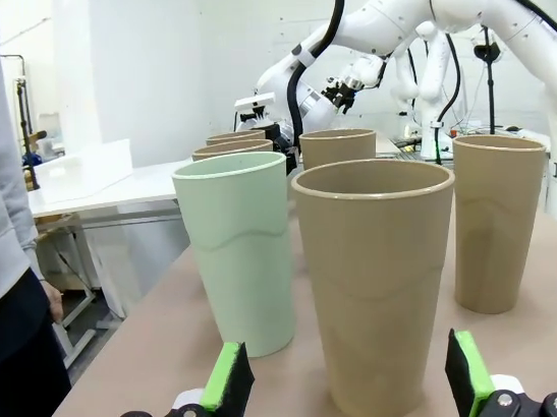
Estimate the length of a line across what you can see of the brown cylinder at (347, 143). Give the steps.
Actual size ≈ 8.0 cm
Opposite edges: (301, 152), (374, 139)
Size in pixels = √((374 − 301)² + (152 − 139)²) = 74 px
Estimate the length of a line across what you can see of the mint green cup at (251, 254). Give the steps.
Actual size ≈ 7.4 cm
Opposite edges: (196, 259), (290, 251)
Size in pixels = √((290 − 196)² + (259 − 251)²) = 94 px
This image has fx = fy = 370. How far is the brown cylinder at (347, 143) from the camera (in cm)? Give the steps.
Depth = focal length × actual size ÷ size in pixels = 370 × 8.0 ÷ 74 = 40.0 cm
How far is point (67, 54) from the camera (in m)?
1.415
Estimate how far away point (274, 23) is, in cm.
311.2
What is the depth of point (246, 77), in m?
3.290
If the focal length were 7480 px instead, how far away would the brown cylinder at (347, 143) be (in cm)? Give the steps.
Depth = focal length × actual size ÷ size in pixels = 7480 × 8.0 ÷ 74 = 808.6 cm
